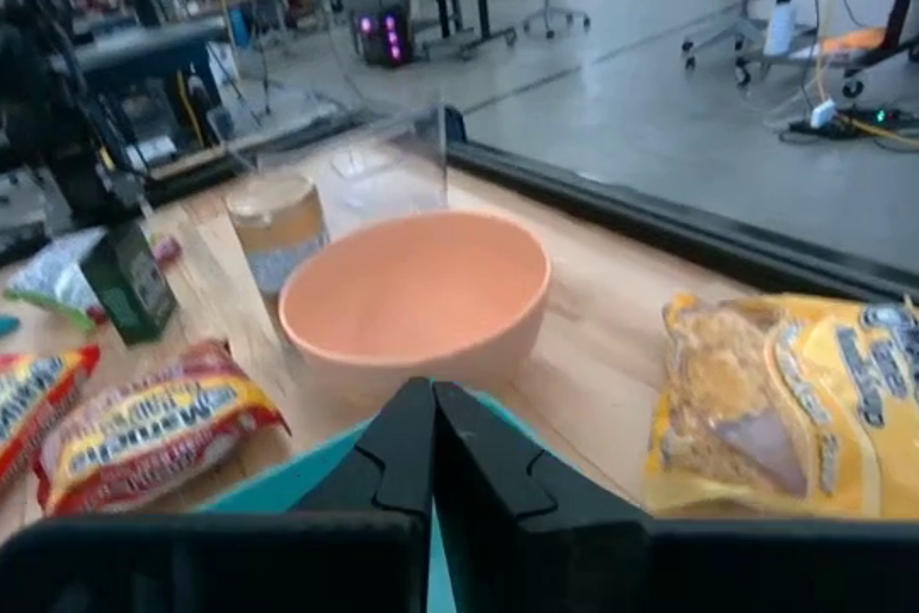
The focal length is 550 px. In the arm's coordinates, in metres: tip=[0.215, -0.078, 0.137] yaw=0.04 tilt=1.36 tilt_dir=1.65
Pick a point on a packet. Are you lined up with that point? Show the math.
Packet: pixel (160, 426)
Going straight down, the gripper lands: below the picture
Error right in the picture ≈ -0.144 m
Error up in the picture ≈ 0.118 m
Picture right, in the arm's axes = (cos(yaw), sin(yaw)) = (cos(0.04), sin(0.04)) = (0.999, 0.040)
Picture up, in the arm's axes = (-sin(yaw), cos(yaw)) = (-0.040, 0.999)
Move = error right × picture right + error up × picture up = -0.144 × (0.999, 0.040) + 0.118 × (-0.040, 0.999) = (-0.149, 0.112) m
Target = tip + move = (0.215, -0.078) + (-0.149, 0.112) = (0.066, 0.034) m
Distance to move = √((-0.149)² + 0.112²) = 0.186 m
Lined up (within 0.02 m)? 0.186 ≥ 0.02, so no
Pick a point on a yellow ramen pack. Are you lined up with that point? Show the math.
Yellow ramen pack: pixel (787, 436)
Going straight down, the gripper lands: below the picture
Error right in the picture ≈ 0.130 m
Error up in the picture ≈ 0.075 m
Picture right, in the arm's axes = (cos(yaw), sin(yaw)) = (cos(0.04), sin(0.04)) = (0.999, 0.040)
Picture up, in the arm's axes = (-sin(yaw), cos(yaw)) = (-0.040, 0.999)
Move = error right × picture right + error up × picture up = 0.130 × (0.999, 0.040) + 0.075 × (-0.040, 0.999) = (0.127, 0.080) m
Target = tip + move = (0.215, -0.078) + (0.127, 0.080) = (0.342, 0.002) m
Distance to move = √(0.127² + 0.080²) = 0.150 m
Lined up (within 0.02 m)? 0.150 ≥ 0.02, so no
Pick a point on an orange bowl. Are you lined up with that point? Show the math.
Orange bowl: pixel (417, 300)
Going straight down, the gripper lands: below the picture
Error right in the picture ≈ -0.012 m
Error up in the picture ≈ 0.235 m
Picture right, in the arm's axes = (cos(yaw), sin(yaw)) = (cos(0.04), sin(0.04)) = (0.999, 0.040)
Picture up, in the arm's axes = (-sin(yaw), cos(yaw)) = (-0.040, 0.999)
Move = error right × picture right + error up × picture up = -0.012 × (0.999, 0.040) + 0.235 × (-0.040, 0.999) = (-0.021, 0.234) m
Target = tip + move = (0.215, -0.078) + (-0.021, 0.234) = (0.194, 0.156) m
Distance to move = √((-0.021)² + 0.234²) = 0.235 m
Lined up (within 0.02 m)? 0.235 ≥ 0.02, so no
